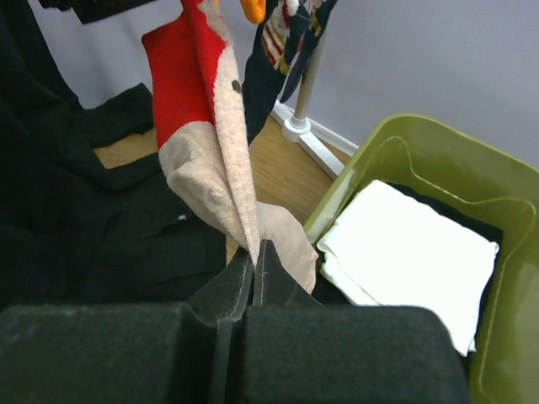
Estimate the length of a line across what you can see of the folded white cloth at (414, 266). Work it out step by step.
Actual size ≈ 21.6 cm
Endpoints: (334, 225), (480, 300)
Apparent size = sqrt((480 - 334)^2 + (300 - 225)^2) = 164 px
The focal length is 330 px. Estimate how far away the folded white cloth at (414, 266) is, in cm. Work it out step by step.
Distance = focal length * actual size / apparent size = 330 * 21.6 / 164 = 43.5 cm
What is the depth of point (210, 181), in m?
0.123
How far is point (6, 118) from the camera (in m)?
0.362
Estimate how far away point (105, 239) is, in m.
0.466
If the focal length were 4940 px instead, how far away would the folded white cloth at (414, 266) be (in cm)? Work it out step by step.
Distance = focal length * actual size / apparent size = 4940 * 21.6 / 164 = 650.6 cm
